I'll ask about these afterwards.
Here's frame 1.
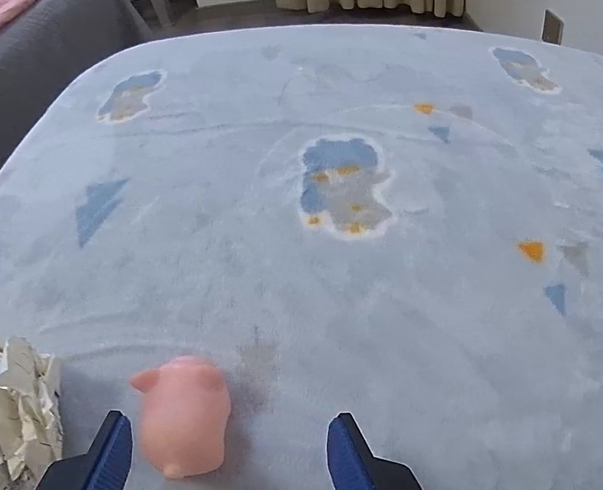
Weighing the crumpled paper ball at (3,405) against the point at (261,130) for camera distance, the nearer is the crumpled paper ball at (3,405).
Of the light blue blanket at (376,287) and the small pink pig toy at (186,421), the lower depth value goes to the small pink pig toy.
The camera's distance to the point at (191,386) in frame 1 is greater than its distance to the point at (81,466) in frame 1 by 6.6 cm.
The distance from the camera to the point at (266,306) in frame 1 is 19.9 cm.
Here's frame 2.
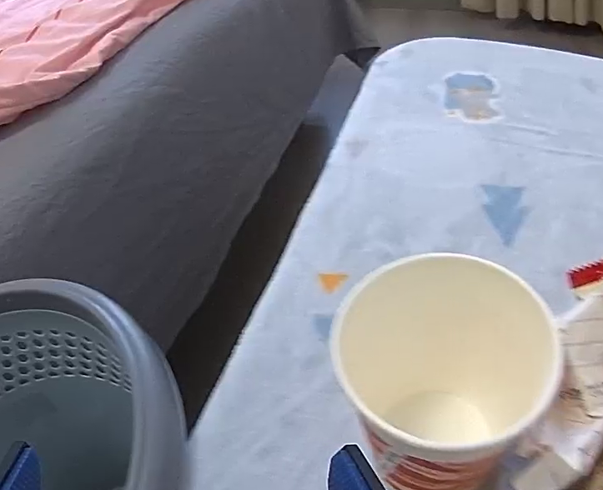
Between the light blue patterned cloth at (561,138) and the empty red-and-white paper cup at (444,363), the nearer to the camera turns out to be the empty red-and-white paper cup.
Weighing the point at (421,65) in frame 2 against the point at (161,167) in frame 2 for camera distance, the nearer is the point at (421,65) in frame 2.
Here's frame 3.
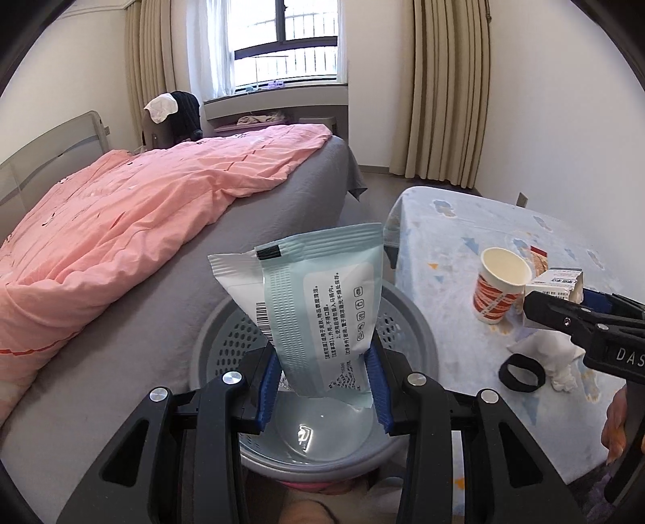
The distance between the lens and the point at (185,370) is 23.7 cm.
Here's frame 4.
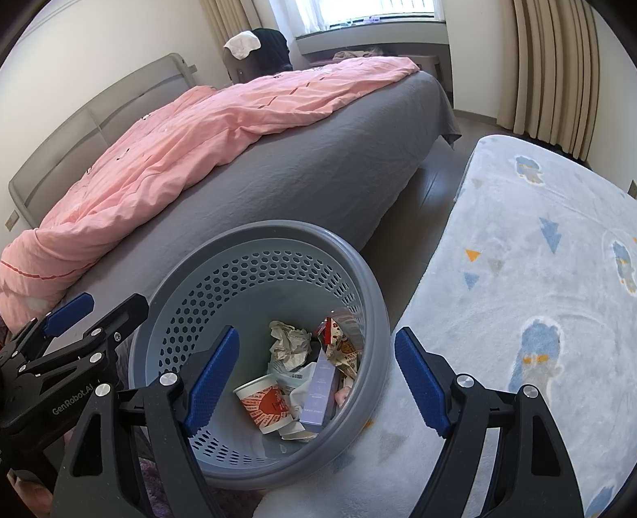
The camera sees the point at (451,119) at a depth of 76.5 cm.
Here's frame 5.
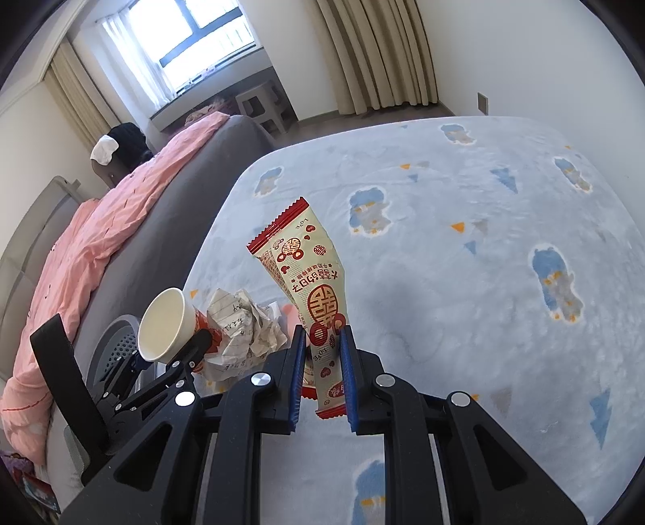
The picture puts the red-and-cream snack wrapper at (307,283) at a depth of 13.4 cm.
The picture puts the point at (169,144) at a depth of 79.6 cm.
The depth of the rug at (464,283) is 19.8 cm.
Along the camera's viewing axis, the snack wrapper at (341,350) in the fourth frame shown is 33.4 cm out.
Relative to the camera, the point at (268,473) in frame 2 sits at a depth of 20.5 cm.
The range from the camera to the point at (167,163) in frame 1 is 27.7 cm.
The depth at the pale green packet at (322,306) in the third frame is 9.6 cm.
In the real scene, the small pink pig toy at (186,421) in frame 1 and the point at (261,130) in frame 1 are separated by 20.6 cm, point to point.
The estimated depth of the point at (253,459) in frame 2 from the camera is 21.1 cm.
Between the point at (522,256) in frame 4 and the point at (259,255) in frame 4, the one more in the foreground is the point at (522,256) in frame 4.
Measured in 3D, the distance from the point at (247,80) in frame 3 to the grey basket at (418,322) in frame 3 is 302.8 cm.
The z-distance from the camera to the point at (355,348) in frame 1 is 18.2 cm.
